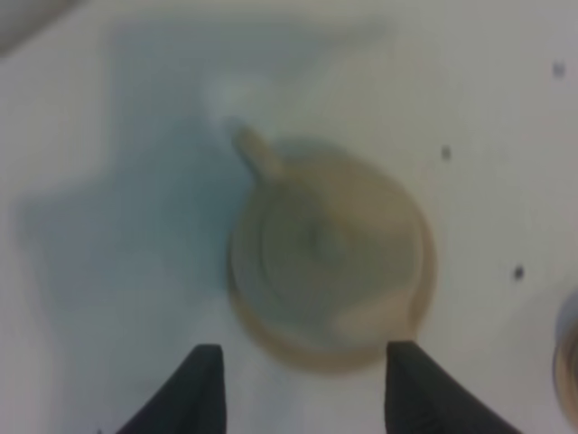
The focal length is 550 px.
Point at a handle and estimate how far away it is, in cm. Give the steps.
Location: (256, 151)
Edge pixels: (248, 164), (268, 146)
Apparent size = √((268 − 248)² + (164 − 146)²) = 27 px
True size ≈ 1.5 cm
Depth = focal length × true size ÷ apparent size = 550 × 1.5 ÷ 27 = 30.6 cm
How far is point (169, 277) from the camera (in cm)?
30.1
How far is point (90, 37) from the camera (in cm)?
33.6
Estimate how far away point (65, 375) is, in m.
0.292
